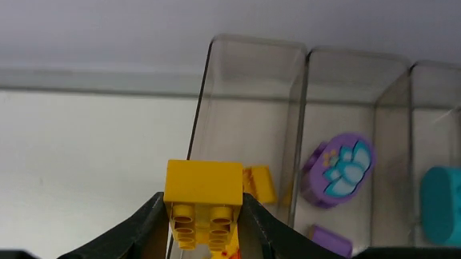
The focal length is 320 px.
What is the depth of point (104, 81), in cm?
32.9
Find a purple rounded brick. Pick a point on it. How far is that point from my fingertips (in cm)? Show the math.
Where the fingertips would meet: pixel (202, 199), depth ≈ 14.9 cm
Purple rounded brick: pixel (341, 164), depth ≈ 24.8 cm
Forward = object depth - fingertip depth = 24.8 - 14.9 = 9.9 cm
Right of the fingertips ≈ 11.0 cm
Down from the fingertips ≈ -1.4 cm
Straight-line distance = √(forward² + right² + down²) = √(9.9² + 11.0² + (-1.4)²) = 14.9 cm
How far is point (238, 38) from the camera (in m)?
0.268
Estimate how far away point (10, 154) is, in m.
0.302
